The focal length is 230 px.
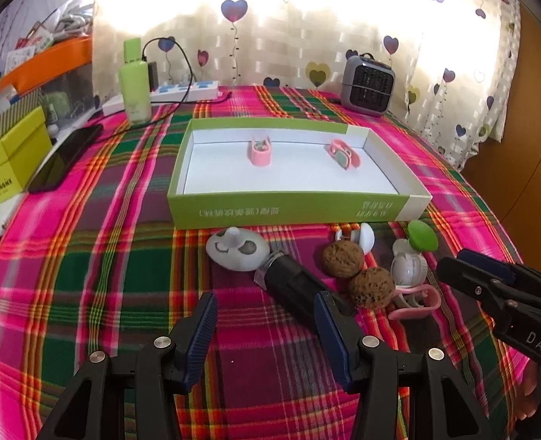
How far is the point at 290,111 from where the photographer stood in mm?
387

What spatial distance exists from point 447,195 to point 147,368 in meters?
0.38

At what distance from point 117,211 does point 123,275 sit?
7.5 centimetres

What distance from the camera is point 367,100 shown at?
0.42m

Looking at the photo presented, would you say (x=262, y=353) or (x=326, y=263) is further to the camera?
(x=326, y=263)

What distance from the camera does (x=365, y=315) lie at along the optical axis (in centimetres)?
14.1

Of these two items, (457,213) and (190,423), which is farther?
(457,213)

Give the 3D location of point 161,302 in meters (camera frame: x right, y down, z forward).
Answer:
(-0.072, 0.053, 0.134)

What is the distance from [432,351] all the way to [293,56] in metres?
0.65

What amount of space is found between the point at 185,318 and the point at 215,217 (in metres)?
0.09

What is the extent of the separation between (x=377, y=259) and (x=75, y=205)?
0.30m

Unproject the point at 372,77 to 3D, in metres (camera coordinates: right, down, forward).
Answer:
(0.215, -0.306, 0.387)

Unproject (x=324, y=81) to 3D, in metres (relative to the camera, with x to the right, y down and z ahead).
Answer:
(0.151, -0.387, 0.550)

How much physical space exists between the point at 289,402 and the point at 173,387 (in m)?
0.08

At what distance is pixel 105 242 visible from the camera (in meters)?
0.16

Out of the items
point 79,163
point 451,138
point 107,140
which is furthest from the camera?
point 451,138

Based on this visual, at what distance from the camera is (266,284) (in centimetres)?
14.0

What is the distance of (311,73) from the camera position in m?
0.55

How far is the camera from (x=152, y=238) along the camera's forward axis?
0.17m

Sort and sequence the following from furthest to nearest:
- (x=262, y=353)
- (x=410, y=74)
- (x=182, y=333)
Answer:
1. (x=410, y=74)
2. (x=262, y=353)
3. (x=182, y=333)

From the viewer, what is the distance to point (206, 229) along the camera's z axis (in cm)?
17.8

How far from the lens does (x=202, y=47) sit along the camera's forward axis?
17.20 inches

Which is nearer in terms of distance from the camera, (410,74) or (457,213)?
(457,213)
